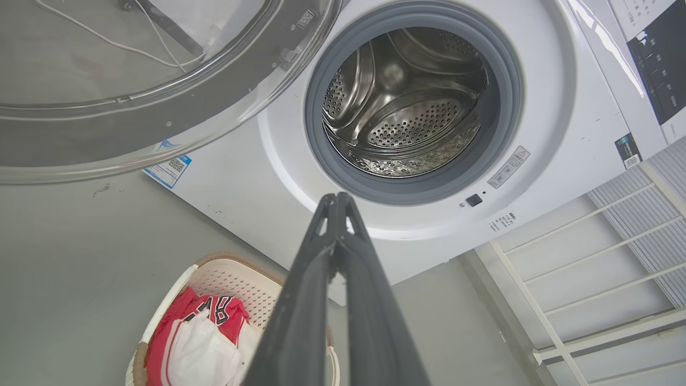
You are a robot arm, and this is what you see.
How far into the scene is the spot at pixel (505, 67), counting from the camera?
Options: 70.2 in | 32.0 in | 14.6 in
14.6 in
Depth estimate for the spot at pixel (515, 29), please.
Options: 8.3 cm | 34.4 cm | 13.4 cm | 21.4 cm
34.4 cm
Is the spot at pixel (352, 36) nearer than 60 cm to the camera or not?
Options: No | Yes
Yes
